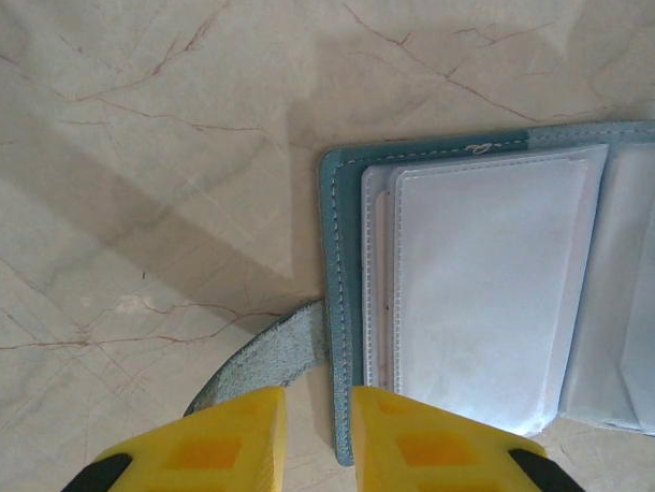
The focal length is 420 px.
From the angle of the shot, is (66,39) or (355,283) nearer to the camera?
(66,39)

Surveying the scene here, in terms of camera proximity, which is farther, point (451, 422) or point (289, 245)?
point (289, 245)

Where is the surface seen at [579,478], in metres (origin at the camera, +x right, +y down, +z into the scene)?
(0.107, 0.099, 0.180)

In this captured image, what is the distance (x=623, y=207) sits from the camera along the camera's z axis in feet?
0.401

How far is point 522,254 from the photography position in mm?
114

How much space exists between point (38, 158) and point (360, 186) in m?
0.073

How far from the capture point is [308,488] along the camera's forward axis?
0.145m

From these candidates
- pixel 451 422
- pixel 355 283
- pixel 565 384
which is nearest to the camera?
pixel 451 422

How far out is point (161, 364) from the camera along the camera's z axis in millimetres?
115

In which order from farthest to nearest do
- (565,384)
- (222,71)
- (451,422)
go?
1. (565,384)
2. (222,71)
3. (451,422)

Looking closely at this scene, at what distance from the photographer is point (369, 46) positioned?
0.099m

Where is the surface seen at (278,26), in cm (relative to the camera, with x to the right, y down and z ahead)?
(-1.1, -4.9, 9.3)

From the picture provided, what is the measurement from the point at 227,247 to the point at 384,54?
6.1 cm

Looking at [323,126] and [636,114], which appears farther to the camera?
[636,114]

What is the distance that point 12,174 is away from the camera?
0.090 metres

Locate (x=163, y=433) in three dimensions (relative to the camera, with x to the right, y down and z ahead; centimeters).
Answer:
(-2.7, 3.1, 6.9)

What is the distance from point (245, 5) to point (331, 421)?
120 millimetres

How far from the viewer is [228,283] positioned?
0.111 m

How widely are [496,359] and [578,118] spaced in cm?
7.2

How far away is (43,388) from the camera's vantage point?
0.109 meters

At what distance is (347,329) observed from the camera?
0.384ft

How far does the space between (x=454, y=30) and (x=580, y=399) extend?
126 mm

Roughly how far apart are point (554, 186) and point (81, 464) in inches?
6.01
